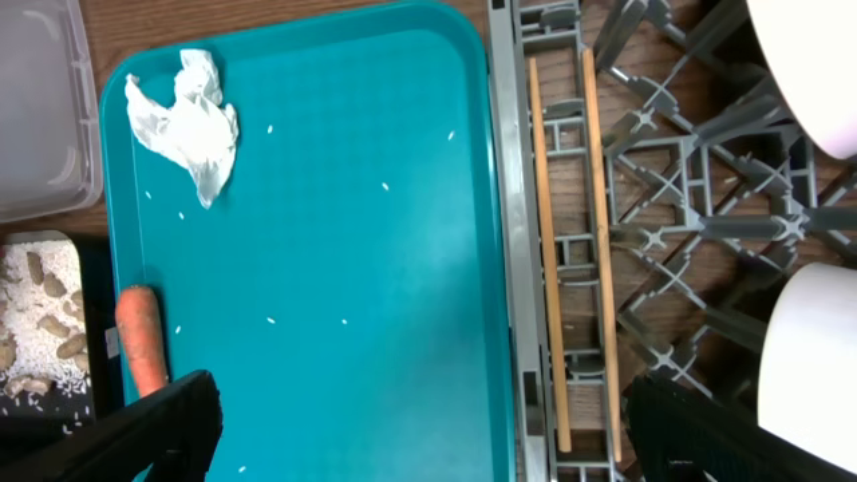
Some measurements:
TCP aim correction toward the white tissue at column 189, row 131 (centimetres; count right and up as positive) = -16.7, 1.4
claw tip to the teal tray at column 364, row 383 distance (centimetres) = 23.1
TCP advance needed to reach the orange carrot at column 138, row 319 (centimetres) = 19.6
the orange carrot at column 138, row 319 horizontal side vs hand = left
